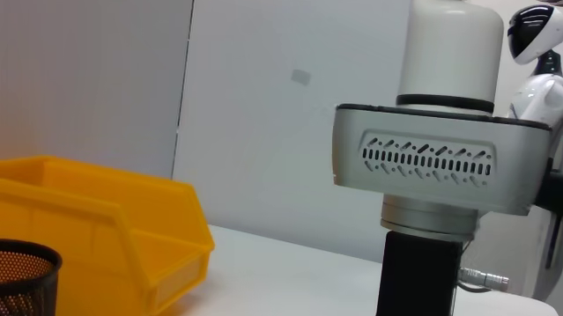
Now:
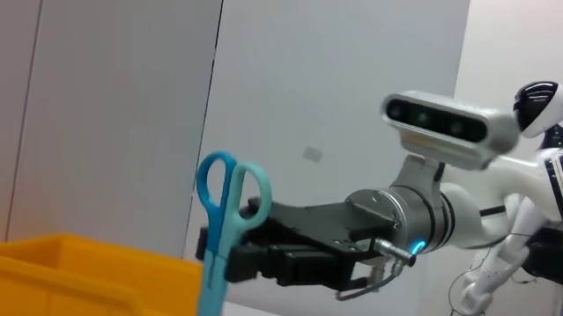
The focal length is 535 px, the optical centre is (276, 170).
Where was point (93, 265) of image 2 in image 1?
[78, 185]
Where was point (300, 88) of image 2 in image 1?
[289, 6]
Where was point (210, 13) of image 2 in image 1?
out of view
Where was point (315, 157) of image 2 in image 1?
[304, 79]
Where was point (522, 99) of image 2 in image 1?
[516, 24]
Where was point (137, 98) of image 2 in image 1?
[116, 14]
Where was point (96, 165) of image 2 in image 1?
[76, 84]
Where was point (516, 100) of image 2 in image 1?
[511, 25]
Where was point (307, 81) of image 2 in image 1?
out of view
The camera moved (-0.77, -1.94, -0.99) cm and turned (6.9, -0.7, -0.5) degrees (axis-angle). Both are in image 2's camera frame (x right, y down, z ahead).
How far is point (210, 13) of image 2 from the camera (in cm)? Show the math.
Match in image 1: out of view, so can't triangulate
Depth ≈ 89.2 cm
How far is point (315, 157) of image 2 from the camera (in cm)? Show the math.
Match in image 1: (304, 79)
Lens distortion: small
Corrected for the turn = (304, 79) rotated by (-6.9, 0.7, 0.5) degrees = (311, 145)
Shift in y = 145 − 157 = -12 px
Pixels from centre = 145 − 170 = -25 px
Depth = (focal length × move down − pixels from centre × move ahead) ÷ shift = (535 × (-1.94) − (-25) × (-0.99)) ÷ (-12) = (-1037.9 − 24.75) ÷ (-12) = -1062.65 ÷ (-12) = 88.6 cm
